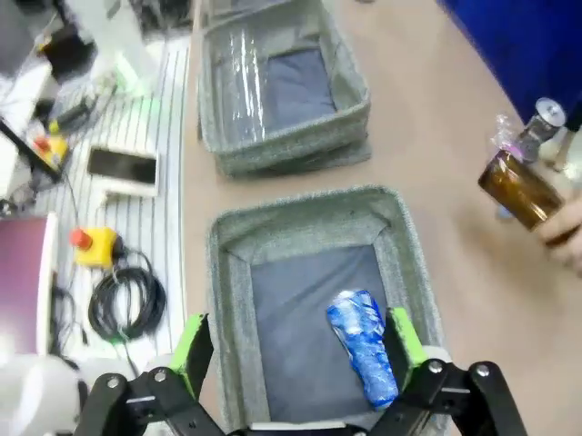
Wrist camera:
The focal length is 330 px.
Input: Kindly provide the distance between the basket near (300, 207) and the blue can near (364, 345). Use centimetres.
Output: 16.9 cm
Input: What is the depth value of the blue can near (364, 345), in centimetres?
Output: 32.2 cm
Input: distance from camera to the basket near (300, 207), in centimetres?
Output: 37.5 cm
